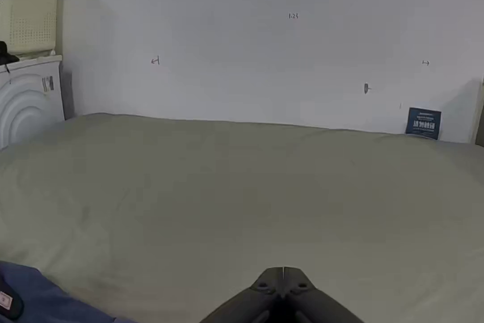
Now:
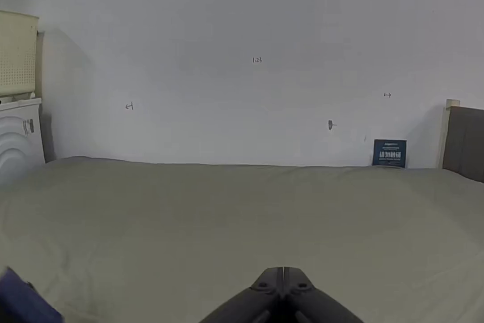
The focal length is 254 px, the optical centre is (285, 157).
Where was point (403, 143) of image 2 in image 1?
[437, 114]
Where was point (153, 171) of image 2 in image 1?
[179, 127]
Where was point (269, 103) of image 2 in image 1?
[303, 62]
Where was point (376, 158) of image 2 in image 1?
[410, 127]
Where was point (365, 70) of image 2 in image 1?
[404, 35]
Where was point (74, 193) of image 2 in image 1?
[94, 149]
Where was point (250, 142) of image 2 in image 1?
[281, 101]
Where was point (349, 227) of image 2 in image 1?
[391, 192]
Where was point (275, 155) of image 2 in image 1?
[306, 117]
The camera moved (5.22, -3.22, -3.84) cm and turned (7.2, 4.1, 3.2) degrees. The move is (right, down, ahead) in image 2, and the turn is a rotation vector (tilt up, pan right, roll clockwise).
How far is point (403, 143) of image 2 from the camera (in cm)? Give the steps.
Match in image 1: (437, 114)
Lens distortion: too large to triangulate
Estimated depth ≈ 115.6 cm
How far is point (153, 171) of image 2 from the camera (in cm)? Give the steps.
Match in image 1: (179, 127)
Lens distortion: too large to triangulate
Estimated depth ≈ 94.1 cm
